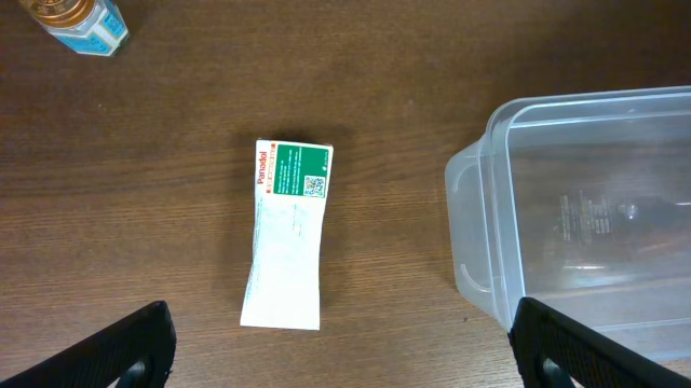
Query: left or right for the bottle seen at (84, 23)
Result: Should be left.
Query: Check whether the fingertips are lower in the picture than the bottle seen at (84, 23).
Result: Yes.
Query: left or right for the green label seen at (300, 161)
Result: Should be left.
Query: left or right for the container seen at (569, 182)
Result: Should be right.
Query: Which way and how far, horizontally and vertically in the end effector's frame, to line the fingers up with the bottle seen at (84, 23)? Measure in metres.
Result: Go 0.164 metres left and 0.073 metres up.
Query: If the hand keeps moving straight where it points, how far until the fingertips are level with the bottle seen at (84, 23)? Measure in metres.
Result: Estimated 0.172 metres.
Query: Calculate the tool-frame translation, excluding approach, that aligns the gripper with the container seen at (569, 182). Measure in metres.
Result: Go 0.176 metres right and 0.040 metres down.
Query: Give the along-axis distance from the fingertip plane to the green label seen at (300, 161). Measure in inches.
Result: Approx. 5.8 inches.
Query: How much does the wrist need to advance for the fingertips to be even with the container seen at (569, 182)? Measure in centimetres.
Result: Around 18.1 centimetres forward.
